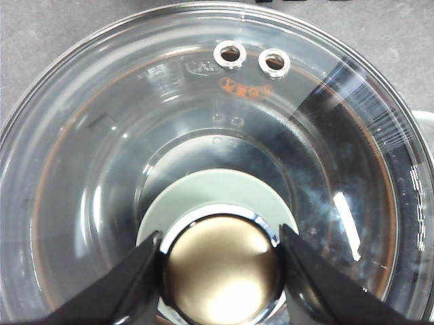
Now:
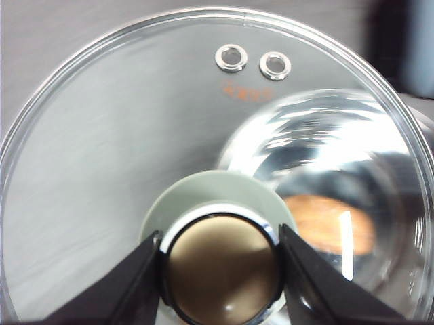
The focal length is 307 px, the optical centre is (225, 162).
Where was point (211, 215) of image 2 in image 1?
moved
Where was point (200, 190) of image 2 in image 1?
moved
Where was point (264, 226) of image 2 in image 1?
moved
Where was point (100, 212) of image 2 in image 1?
out of view
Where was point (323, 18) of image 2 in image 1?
out of view
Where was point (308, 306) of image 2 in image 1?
on the gripper
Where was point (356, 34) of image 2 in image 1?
out of view
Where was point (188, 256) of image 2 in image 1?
moved
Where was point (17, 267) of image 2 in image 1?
out of view
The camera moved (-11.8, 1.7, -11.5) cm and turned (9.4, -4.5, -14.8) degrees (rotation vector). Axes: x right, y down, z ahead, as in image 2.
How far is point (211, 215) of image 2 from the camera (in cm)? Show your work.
Match in image 1: it moved, so can't triangulate
Depth by eye ≈ 10.5 cm
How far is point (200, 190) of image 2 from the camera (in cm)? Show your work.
Match in image 1: it moved, so can't triangulate
Depth by eye ≈ 12.2 cm
